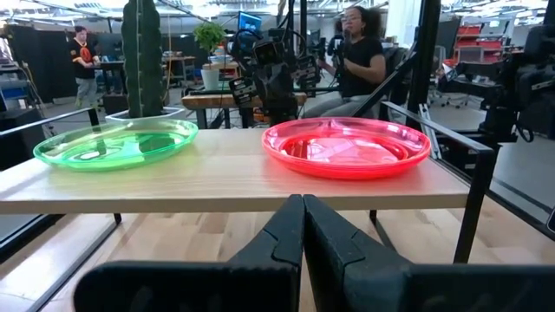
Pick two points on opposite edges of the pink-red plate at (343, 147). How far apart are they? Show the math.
Real size ≈ 15.0 cm
Opposite edges: (264, 148), (429, 148)
Size in the image = 429 − 264 = 165 px
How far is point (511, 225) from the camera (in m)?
0.412
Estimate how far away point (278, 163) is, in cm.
27.4
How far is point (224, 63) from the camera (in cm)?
215.8
